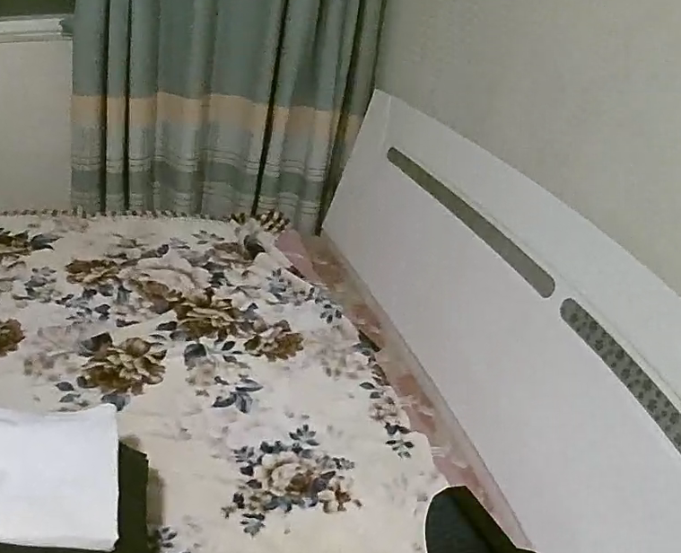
how much farther is the surface at (375, 173) compared to the surface at (451, 26)
I need it in feet. Round it.
=> 1 foot.
how much farther is the surface at (242, 326) compared to the surface at (628, 268)
I need it in feet. Round it.
=> 1 foot.
how much farther is the surface at (135, 302) compared to the surface at (345, 511)
I need it in feet. Round it.
=> 1 foot.
